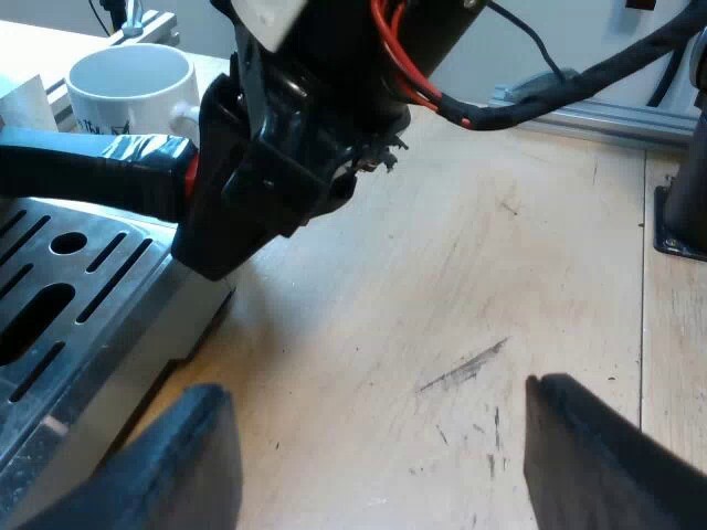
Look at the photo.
Is the aluminium rail near (597, 110) at less than 40 in from the camera? Reply YES or NO. -> YES
Give me the depth of point (573, 218). Answer in inches. Roughly is fine. Leave out the unit. -> 19
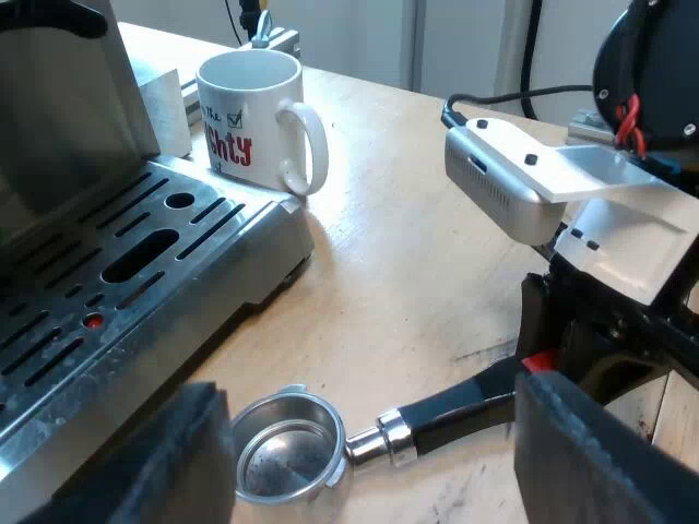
Is the table near (426, 250) at less than 26 in from the camera? Reply YES or NO. -> YES
Give me the depth of the espresso machine near (120, 284). Answer in inches. Roughly is fine. Leave out the unit. -> 15
